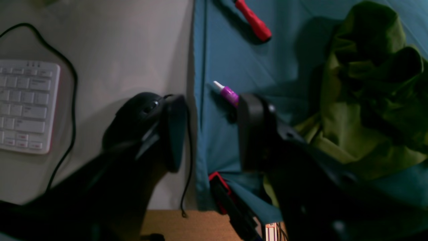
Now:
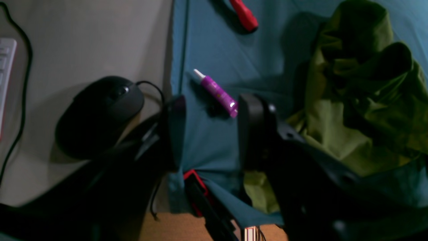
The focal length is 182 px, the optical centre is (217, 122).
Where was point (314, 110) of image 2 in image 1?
[329, 113]
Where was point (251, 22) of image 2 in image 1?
[265, 33]
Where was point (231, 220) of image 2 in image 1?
[253, 217]
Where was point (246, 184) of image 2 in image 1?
[265, 184]
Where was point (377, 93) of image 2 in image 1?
[393, 93]
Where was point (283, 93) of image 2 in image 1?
[298, 98]
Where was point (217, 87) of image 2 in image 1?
[235, 96]
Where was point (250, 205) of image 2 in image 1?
[270, 203]
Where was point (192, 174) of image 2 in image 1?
[216, 175]
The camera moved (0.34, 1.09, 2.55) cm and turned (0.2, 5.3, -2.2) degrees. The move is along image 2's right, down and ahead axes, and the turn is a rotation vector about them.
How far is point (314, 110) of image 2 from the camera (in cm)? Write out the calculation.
Same point in image 1: (329, 113)
Lens distortion: small
With the camera's turn undone = (329, 113) rotated by (-0.2, -5.3, 2.2) degrees = (307, 118)
Disparity in y = 118 − 110 = 8 px, too small to triangulate
Depth ≈ 26.4 cm
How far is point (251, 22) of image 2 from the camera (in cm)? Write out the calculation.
Same point in image 1: (265, 33)
Lens distortion: small
With the camera's turn undone = (265, 33) rotated by (-0.2, -5.3, 2.2) degrees = (251, 37)
Disparity in y = 37 − 22 = 15 px
Pixels from centre = 37 − 122 = -85 px
Depth = (focal length × move down − pixels from centre × move ahead) / disparity = (182 × 1.09 − (-85) × 2.55) / 15 = (198.38 − (-216.75)) / 15 = 415.13 / 15 = 27.7 cm
